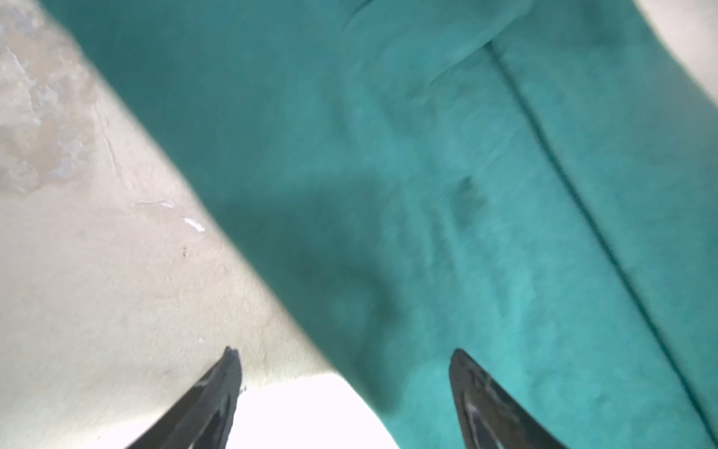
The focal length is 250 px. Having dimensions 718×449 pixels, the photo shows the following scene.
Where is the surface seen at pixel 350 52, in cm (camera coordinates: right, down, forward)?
(0.2, -7.5, 12.1)

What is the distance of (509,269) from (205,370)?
148 mm

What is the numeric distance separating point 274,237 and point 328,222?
0.086ft

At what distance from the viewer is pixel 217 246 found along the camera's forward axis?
0.380 ft

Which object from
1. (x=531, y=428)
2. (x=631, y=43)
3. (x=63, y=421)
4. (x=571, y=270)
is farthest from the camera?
(x=631, y=43)

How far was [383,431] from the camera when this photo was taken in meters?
0.12

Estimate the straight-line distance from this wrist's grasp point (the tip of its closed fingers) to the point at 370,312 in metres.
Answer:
0.03

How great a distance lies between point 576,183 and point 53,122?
0.25 m

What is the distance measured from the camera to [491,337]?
12.0cm

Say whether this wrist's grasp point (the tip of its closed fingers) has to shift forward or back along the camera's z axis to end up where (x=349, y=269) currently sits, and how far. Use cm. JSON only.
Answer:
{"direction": "forward", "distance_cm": 2.6}

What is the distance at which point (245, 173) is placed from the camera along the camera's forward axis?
11.7 cm

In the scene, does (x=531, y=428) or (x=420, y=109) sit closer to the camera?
(x=531, y=428)

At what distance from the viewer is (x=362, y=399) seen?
12.2cm

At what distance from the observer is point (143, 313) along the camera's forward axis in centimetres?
10.9

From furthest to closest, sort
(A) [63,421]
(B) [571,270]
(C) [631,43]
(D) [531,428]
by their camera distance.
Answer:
(C) [631,43]
(B) [571,270]
(A) [63,421]
(D) [531,428]

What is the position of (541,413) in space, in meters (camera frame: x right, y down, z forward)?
(0.094, 0.089, 0.121)

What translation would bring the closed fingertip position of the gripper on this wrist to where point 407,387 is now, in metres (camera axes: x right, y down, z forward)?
(0.031, 0.027, 0.029)

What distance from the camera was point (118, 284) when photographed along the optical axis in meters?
0.11

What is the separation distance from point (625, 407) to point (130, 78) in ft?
0.92

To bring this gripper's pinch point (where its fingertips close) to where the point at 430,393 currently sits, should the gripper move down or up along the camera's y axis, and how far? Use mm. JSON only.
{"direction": "down", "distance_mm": 31}

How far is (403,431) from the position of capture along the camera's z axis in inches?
4.87

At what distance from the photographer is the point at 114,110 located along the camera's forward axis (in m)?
0.11

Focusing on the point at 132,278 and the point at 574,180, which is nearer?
the point at 132,278

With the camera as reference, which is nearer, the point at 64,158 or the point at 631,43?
the point at 64,158

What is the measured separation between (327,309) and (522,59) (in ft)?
0.53

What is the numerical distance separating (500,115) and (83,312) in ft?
0.70

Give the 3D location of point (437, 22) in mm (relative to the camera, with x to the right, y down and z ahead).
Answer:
(46, -91, 125)
